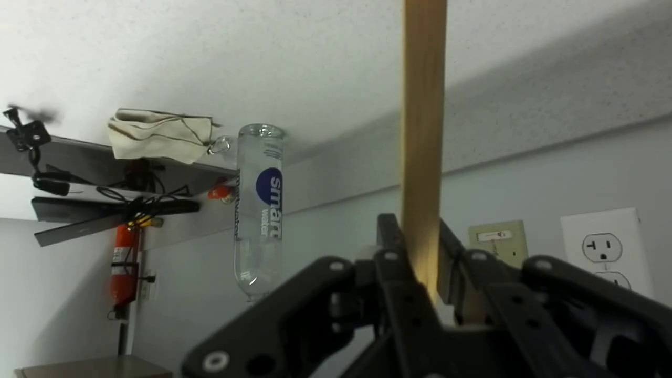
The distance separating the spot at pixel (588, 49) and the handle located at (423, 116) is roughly 15.4 in.
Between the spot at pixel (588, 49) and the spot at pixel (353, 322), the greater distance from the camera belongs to the spot at pixel (588, 49).
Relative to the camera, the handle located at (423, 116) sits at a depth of 5.1 in.
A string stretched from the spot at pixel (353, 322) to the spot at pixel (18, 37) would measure 18.9 in.
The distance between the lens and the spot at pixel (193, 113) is 22.7 in.
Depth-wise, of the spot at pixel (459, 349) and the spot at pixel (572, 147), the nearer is the spot at pixel (459, 349).
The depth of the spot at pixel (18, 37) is 15.7 in.
